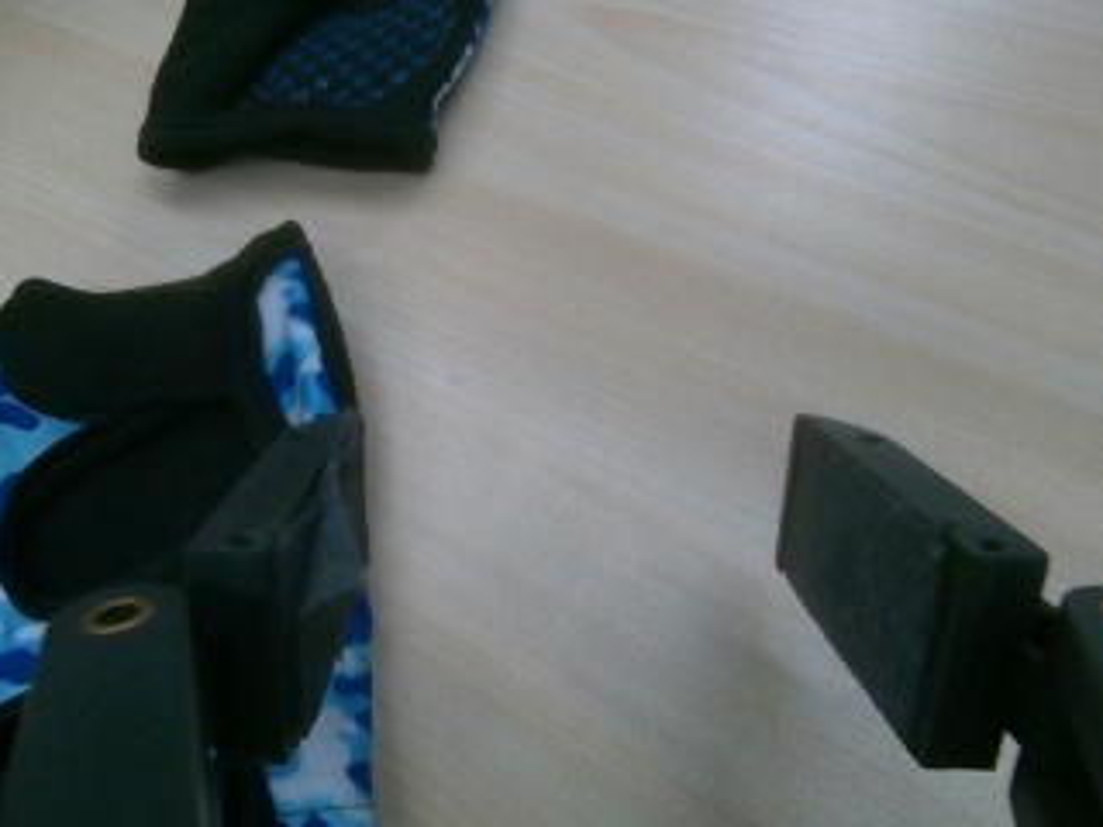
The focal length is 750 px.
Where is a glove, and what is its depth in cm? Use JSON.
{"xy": [311, 80], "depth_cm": 17.6}
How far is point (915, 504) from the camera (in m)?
0.072
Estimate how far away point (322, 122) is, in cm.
16.8
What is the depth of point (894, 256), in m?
0.151
